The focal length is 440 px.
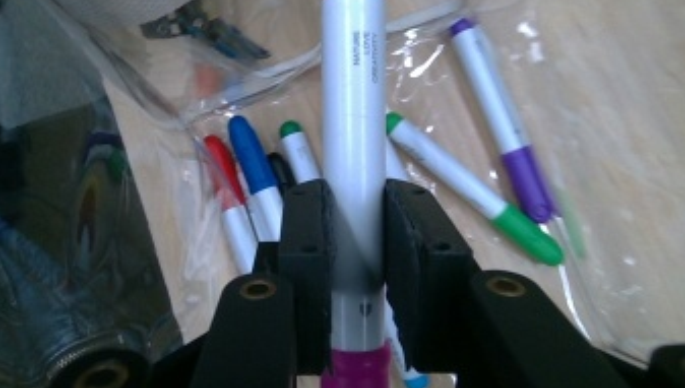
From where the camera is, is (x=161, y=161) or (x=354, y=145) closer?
(x=354, y=145)

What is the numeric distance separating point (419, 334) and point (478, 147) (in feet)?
0.730

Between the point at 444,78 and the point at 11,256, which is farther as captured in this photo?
the point at 11,256

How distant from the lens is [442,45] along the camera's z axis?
0.287m

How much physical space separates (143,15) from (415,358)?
11.5cm

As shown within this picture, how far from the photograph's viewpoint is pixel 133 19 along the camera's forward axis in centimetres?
12.3

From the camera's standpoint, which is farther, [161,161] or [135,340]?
[135,340]

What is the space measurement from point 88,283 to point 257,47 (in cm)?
21.4

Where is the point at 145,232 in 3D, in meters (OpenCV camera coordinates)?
(-0.124, 0.024, 0.271)

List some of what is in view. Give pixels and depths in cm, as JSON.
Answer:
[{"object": "magenta-capped marker", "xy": [352, 94], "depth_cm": 10.8}]

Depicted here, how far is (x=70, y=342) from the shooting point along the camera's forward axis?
0.287m

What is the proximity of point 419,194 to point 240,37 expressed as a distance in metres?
0.209

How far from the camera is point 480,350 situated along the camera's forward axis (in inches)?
2.68

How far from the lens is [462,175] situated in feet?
0.887

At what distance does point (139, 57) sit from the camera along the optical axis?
277mm

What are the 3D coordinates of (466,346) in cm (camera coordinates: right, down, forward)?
(2.1, 2.6, 7.7)

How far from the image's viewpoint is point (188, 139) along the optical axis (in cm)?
27.4

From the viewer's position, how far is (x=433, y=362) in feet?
0.268
